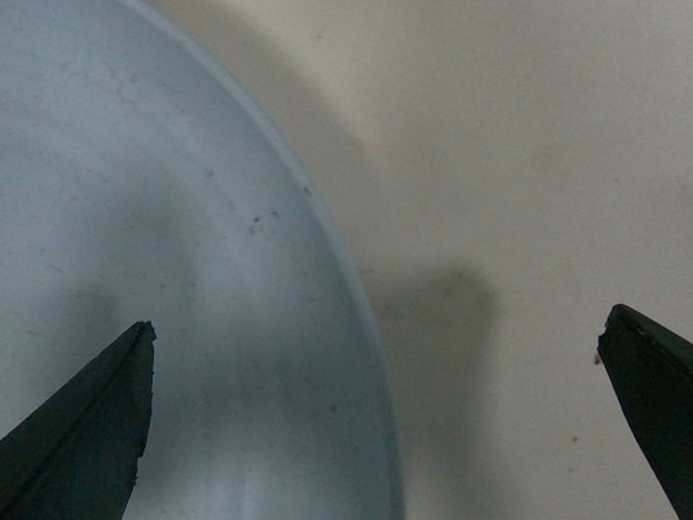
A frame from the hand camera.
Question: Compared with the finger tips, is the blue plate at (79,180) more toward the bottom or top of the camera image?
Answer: top

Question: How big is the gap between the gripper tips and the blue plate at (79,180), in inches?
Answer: approximately 2.9 inches

